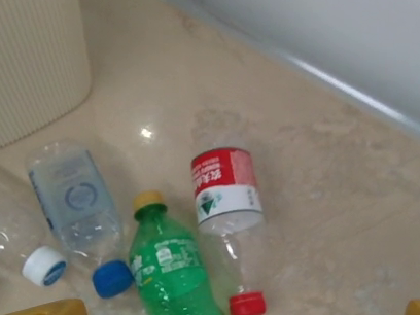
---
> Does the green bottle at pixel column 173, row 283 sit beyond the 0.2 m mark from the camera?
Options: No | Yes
Yes
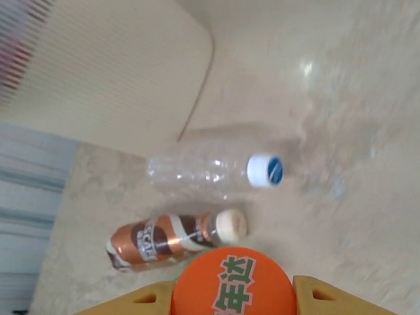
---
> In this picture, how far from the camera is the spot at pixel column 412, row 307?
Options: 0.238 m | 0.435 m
0.238 m
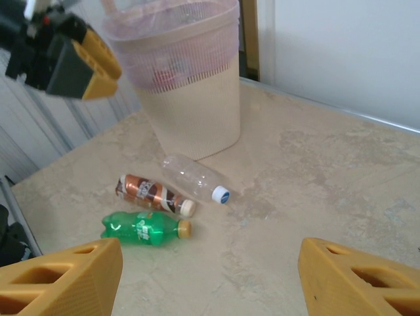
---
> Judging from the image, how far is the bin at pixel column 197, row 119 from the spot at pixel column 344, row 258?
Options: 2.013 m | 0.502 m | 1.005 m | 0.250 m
0.502 m
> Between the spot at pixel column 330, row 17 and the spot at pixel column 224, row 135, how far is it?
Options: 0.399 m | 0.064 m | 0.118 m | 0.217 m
0.399 m
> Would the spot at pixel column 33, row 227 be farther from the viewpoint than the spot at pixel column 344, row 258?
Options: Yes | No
Yes
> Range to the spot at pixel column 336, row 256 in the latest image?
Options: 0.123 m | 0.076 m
0.076 m
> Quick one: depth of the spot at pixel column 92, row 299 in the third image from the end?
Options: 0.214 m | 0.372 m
0.372 m
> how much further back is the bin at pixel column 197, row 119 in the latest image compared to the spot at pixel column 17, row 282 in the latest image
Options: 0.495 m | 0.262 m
0.495 m
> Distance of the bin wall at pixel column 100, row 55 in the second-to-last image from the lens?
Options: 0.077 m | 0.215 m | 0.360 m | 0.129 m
0.360 m
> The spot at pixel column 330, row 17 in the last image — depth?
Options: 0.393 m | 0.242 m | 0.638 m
0.638 m
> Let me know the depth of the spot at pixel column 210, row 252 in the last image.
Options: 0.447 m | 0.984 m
0.447 m
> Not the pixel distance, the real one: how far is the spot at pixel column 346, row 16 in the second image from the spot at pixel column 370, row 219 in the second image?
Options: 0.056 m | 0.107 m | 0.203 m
0.203 m
